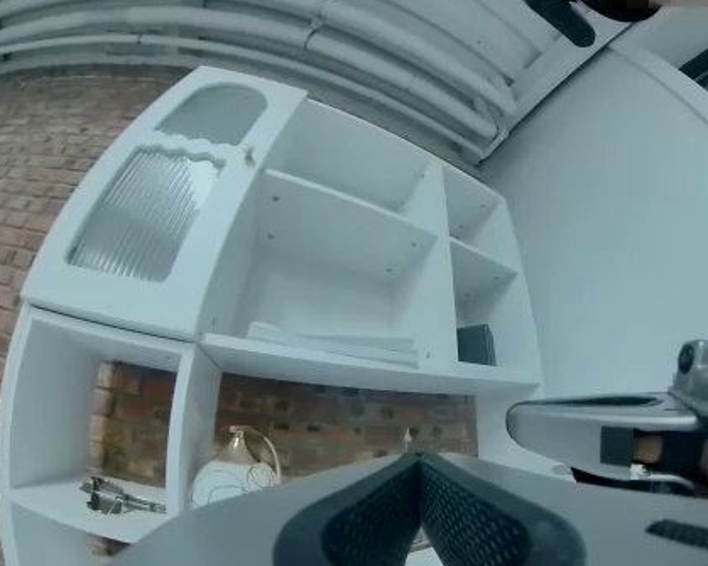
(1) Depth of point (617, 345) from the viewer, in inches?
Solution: 20.2 inches
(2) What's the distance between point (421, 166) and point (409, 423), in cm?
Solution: 75.9 centimetres
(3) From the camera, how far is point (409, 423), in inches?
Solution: 24.9 inches
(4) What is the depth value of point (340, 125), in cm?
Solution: 67.9 centimetres
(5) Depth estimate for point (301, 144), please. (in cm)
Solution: 73.4 centimetres
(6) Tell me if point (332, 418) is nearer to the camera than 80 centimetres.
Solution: yes
